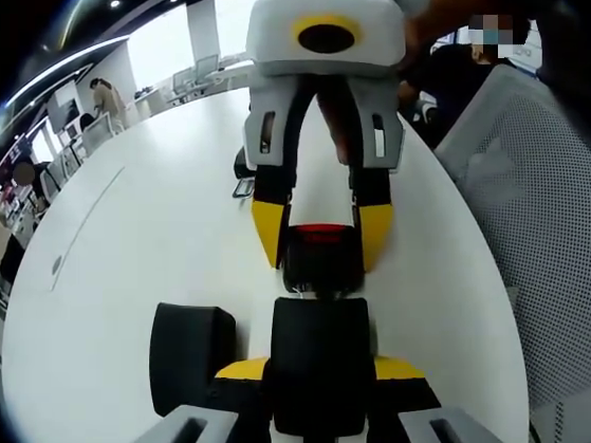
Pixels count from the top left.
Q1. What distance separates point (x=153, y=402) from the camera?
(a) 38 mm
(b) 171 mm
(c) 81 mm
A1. c

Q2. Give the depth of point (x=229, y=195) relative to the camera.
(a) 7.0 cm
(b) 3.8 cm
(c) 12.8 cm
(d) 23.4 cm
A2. d

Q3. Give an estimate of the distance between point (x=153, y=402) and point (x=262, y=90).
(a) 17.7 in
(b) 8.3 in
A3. b

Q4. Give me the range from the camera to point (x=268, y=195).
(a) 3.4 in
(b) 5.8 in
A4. b

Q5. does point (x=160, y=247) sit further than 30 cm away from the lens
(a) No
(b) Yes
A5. a

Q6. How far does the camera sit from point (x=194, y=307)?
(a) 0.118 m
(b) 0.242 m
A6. a

